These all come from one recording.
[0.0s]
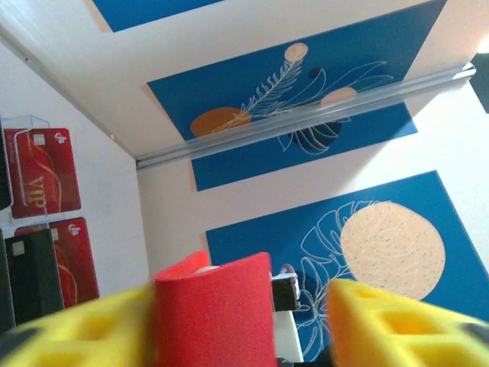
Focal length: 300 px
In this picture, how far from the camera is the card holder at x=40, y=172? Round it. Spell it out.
Twenty-eight centimetres.
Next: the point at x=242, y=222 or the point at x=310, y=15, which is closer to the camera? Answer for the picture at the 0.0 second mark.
The point at x=310, y=15.
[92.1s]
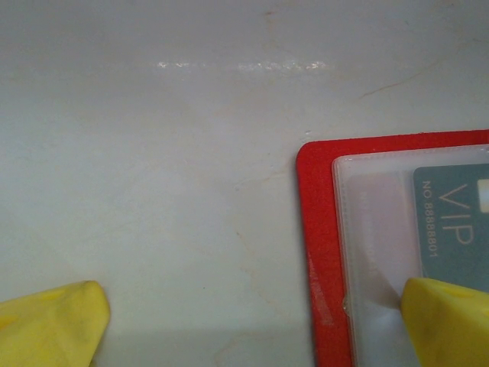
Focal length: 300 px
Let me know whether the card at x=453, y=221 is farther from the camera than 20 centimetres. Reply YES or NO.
NO.
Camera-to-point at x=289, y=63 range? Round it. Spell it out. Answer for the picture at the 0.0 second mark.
Sixty-five centimetres.
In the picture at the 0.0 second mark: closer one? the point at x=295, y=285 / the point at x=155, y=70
The point at x=295, y=285.
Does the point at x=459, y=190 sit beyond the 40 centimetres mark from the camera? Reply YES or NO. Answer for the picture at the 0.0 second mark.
YES.
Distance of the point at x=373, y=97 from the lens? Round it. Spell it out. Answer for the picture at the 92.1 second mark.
Eleven centimetres.
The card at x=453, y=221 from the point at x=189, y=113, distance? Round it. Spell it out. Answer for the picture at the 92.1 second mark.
Ten centimetres.
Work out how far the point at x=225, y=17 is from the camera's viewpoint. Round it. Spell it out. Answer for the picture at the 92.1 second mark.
Eleven centimetres.
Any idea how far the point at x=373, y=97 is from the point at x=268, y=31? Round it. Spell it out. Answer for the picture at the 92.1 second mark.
Four centimetres.
